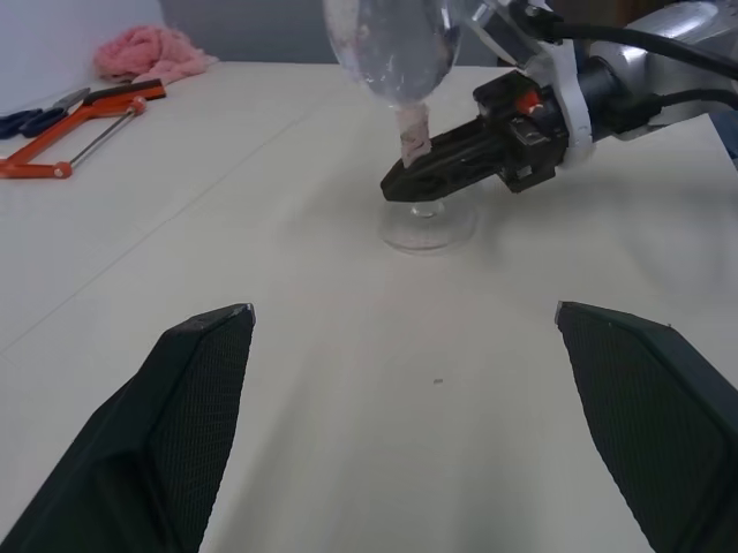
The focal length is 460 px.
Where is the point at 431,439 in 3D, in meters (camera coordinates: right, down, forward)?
(0.027, 0.067, 0.191)

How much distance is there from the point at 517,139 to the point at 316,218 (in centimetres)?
14.9

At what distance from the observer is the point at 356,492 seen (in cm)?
17.6

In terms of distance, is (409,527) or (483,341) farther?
(483,341)

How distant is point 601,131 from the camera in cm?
26.0

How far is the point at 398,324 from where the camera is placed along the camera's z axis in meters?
0.246

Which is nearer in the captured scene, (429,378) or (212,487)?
(212,487)

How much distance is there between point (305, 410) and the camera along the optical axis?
20.6cm

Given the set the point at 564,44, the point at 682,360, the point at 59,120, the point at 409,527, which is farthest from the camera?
the point at 59,120

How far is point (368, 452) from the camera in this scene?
189 mm

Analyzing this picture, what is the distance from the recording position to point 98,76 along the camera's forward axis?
0.719 meters

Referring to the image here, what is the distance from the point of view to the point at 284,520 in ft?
0.554

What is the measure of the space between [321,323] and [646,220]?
0.233 metres

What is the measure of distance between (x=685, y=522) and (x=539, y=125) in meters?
0.225

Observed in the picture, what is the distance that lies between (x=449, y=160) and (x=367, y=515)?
19.4cm

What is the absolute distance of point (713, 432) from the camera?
59mm

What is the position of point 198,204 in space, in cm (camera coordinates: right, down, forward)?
(-13.6, -6.1, 36.7)

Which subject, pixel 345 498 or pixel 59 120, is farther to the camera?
pixel 59 120

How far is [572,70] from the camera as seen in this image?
237 millimetres

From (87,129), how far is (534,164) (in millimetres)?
516

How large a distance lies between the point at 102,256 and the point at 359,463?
0.780 feet

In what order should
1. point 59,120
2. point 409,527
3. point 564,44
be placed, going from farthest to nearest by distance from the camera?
point 59,120, point 564,44, point 409,527

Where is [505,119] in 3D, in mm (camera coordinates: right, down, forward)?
(77, -90, 253)
